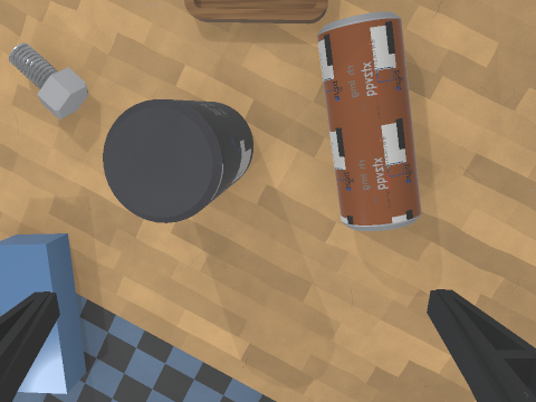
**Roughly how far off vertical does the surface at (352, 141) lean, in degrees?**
59

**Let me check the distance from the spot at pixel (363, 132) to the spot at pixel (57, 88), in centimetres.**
22

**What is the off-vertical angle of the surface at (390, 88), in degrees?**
61

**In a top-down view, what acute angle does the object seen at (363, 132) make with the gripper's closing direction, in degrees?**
81

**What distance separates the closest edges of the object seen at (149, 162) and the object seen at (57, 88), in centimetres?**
7

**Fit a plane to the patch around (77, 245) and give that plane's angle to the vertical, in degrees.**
90

